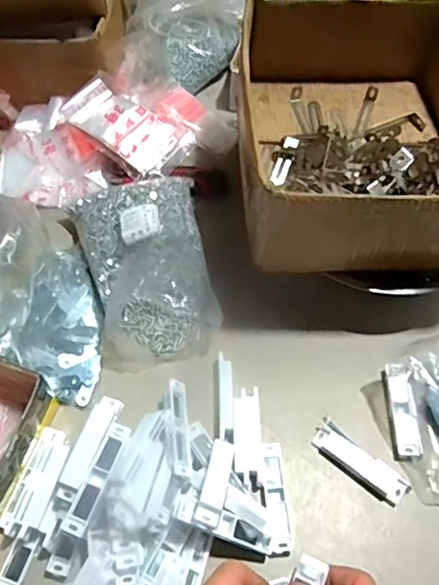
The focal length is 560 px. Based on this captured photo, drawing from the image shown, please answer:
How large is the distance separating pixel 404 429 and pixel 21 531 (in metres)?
0.366

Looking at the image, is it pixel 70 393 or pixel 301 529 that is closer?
pixel 301 529

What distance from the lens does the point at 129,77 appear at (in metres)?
0.786

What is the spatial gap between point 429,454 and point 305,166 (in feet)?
1.051

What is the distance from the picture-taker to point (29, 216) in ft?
1.841

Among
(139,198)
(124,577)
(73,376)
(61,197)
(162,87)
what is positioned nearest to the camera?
(124,577)

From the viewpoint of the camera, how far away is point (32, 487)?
497 millimetres

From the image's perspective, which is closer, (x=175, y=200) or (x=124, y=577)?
(x=124, y=577)

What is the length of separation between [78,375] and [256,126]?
36.2 centimetres

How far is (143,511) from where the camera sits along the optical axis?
18.20 inches

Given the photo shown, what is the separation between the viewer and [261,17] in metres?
0.638

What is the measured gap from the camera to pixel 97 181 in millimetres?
712

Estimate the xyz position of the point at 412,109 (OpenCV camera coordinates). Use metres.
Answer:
(0.240, -0.227, 0.689)

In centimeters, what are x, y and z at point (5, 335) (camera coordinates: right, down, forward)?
(-22.9, 4.6, 59.1)

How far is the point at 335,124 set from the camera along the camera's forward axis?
2.270 ft

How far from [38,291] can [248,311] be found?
0.274m

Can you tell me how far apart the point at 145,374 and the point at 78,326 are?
8.7 centimetres

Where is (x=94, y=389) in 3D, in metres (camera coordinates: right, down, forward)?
(-0.130, 0.101, 0.580)

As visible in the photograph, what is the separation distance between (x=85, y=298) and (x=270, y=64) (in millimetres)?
366

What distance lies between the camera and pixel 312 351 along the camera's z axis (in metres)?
0.614

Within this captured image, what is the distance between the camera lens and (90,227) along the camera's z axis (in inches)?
24.81

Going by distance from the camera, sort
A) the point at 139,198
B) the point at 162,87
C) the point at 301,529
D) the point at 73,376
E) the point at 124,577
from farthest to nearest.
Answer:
the point at 162,87 → the point at 139,198 → the point at 73,376 → the point at 301,529 → the point at 124,577

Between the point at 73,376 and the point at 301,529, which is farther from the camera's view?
the point at 73,376
